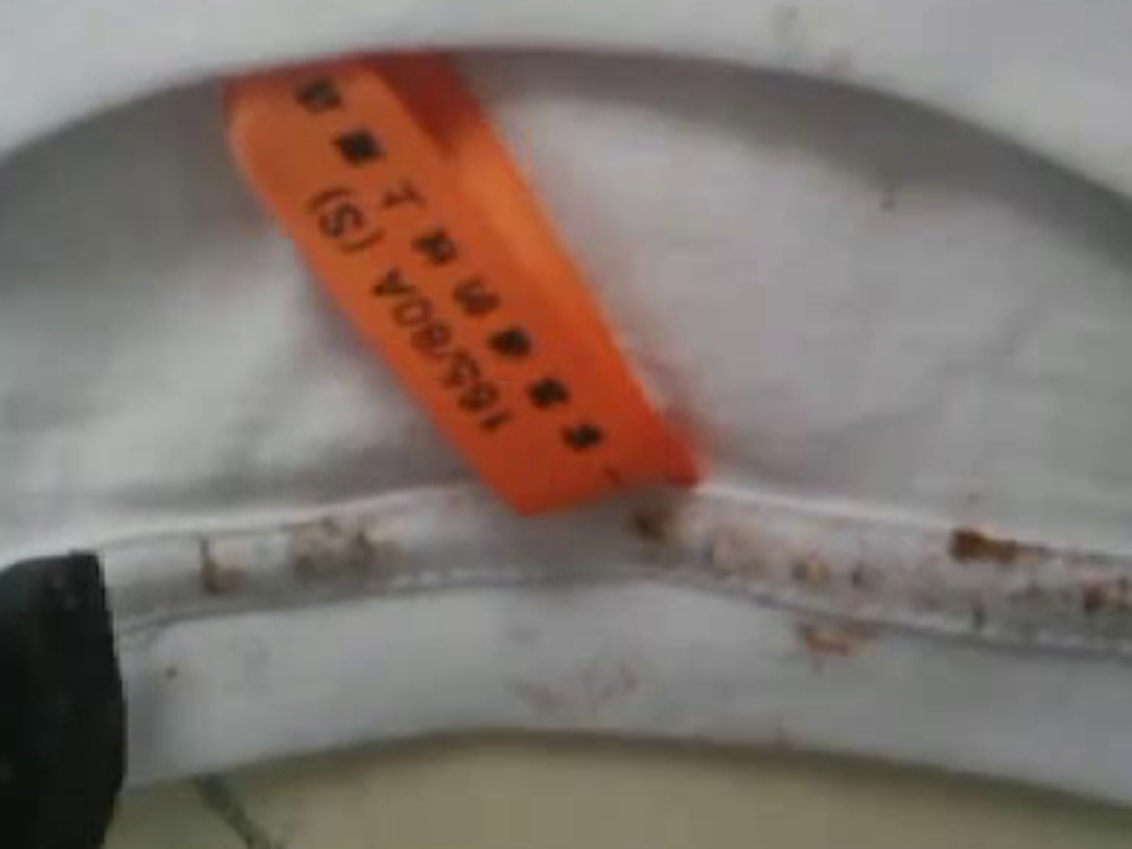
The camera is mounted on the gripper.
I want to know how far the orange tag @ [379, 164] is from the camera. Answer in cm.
around 11.1 centimeters

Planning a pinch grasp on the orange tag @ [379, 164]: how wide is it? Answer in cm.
around 1.7 centimeters

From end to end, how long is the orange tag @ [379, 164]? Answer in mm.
around 41 millimeters

